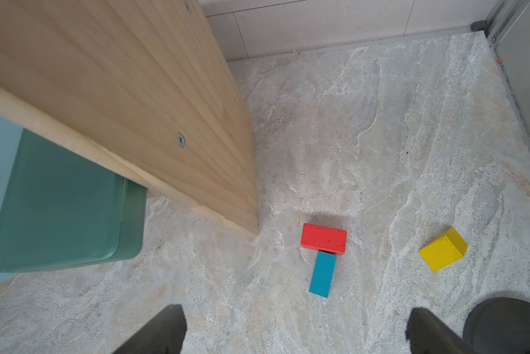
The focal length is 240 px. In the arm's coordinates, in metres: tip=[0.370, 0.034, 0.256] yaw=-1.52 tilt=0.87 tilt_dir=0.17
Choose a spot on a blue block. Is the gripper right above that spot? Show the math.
Blue block: at (322, 275)
Spot straight below the gripper: (321, 294)
Gap right in the image ≈ 0.002 m
Gap up in the image ≈ 0.021 m
Image right, in the arm's axes = (cos(yaw), sin(yaw)) = (cos(-1.52), sin(-1.52)) = (0.051, -0.999)
Image up, in the arm's axes = (-sin(yaw), cos(yaw)) = (0.999, 0.051)
Move = gap right × image right + gap up × image up = 0.002 × (0.051, -0.999) + 0.021 × (0.999, 0.051) = (0.021, -0.001) m
Goal = tip + move = (0.370, 0.034) + (0.021, -0.001) = (0.391, 0.033) m
Distance to move = √(0.021² + (-0.001)²) = 0.021 m
Lined up (within 0.02 m)? 0.021 ≥ 0.02, so no
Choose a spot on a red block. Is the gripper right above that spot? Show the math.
Red block: at (322, 238)
Spot straight below the gripper: (321, 294)
Gap right in the image ≈ 0.003 m
Gap up in the image ≈ 0.063 m
Image right, in the arm's axes = (cos(yaw), sin(yaw)) = (cos(-1.52), sin(-1.52)) = (0.051, -0.999)
Image up, in the arm's axes = (-sin(yaw), cos(yaw)) = (0.999, 0.051)
Move = gap right × image right + gap up × image up = 0.003 × (0.051, -0.999) + 0.063 × (0.999, 0.051) = (0.063, 0.000) m
Goal = tip + move = (0.370, 0.034) + (0.063, 0.000) = (0.433, 0.034) m
Distance to move = √(0.063² + 0.000²) = 0.063 m
Lined up (within 0.02 m)? 0.063 ≥ 0.02, so no
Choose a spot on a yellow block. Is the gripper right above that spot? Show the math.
Yellow block: at (446, 250)
Spot straight below the gripper: (321, 294)
Gap right in the image ≈ 0.159 m
Gap up in the image ≈ 0.049 m
Image right, in the arm's axes = (cos(yaw), sin(yaw)) = (cos(-1.52), sin(-1.52)) = (0.051, -0.999)
Image up, in the arm's axes = (-sin(yaw), cos(yaw)) = (0.999, 0.051)
Move = gap right × image right + gap up × image up = 0.159 × (0.051, -0.999) + 0.049 × (0.999, 0.051) = (0.057, -0.156) m
Goal = tip + move = (0.370, 0.034) + (0.057, -0.156) = (0.427, -0.122) m
Distance to move = √(0.057² + (-0.156)²) = 0.166 m
Lined up (within 0.02 m)? 0.166 ≥ 0.02, so no
